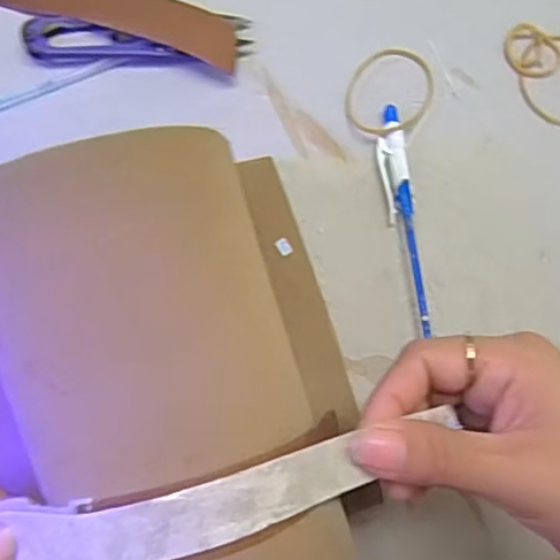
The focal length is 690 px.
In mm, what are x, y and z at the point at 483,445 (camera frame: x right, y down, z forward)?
(68, 55, 228)

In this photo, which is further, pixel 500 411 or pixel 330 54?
pixel 330 54

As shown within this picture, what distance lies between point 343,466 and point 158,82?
196 mm

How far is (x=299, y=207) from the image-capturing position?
1.102 ft

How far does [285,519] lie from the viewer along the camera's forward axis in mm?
214

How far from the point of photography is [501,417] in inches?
9.47

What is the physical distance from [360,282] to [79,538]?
0.18 meters

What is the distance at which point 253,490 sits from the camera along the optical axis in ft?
0.68

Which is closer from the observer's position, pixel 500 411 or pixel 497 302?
pixel 500 411

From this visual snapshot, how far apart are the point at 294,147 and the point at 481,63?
103 millimetres

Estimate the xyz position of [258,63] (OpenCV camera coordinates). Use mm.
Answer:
(-10, -104, 330)

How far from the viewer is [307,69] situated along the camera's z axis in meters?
0.33

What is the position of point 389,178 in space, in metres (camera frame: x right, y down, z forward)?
(0.053, -0.049, 0.331)

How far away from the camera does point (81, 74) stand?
0.32m

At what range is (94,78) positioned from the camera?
0.32 m

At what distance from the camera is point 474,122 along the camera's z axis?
0.34 metres

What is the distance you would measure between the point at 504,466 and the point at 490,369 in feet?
0.11

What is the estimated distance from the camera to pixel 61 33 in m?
0.32

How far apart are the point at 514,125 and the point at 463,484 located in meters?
0.19

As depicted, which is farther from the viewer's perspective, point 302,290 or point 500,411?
point 302,290

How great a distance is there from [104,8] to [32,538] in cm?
23.0
